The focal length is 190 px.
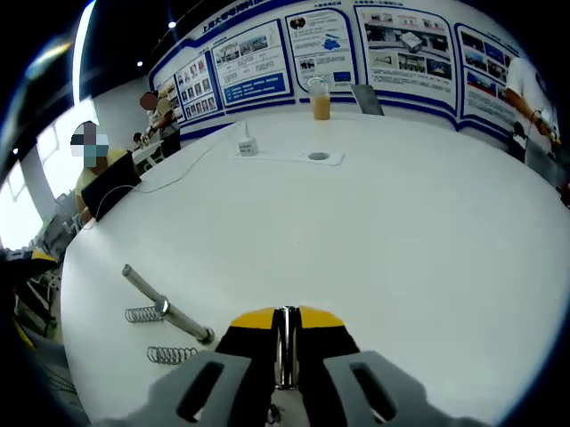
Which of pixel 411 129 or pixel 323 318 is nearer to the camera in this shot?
pixel 323 318

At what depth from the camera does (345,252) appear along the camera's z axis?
6.68 inches

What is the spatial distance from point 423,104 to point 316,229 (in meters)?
1.97

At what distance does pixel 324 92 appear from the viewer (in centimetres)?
56.9

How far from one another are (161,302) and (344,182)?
26.0 centimetres

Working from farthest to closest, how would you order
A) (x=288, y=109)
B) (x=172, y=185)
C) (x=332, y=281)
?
1. (x=288, y=109)
2. (x=172, y=185)
3. (x=332, y=281)

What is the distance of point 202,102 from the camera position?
8.113ft

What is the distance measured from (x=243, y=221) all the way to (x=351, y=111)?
6.526 feet

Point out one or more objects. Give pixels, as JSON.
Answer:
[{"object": "thin metal pin", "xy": [285, 351]}]

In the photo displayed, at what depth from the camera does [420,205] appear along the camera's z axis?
199 mm

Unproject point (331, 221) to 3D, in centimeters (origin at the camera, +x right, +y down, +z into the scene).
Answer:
(4.9, 0.2, 20.5)

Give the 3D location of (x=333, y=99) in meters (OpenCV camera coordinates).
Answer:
(0.488, -1.300, 1.669)

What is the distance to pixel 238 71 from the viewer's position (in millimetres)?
1853

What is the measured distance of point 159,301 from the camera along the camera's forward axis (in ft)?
0.29

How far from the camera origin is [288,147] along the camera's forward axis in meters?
0.42

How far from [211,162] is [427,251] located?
0.49m

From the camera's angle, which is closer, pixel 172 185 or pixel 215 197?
pixel 215 197

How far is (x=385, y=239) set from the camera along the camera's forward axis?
17.1 cm
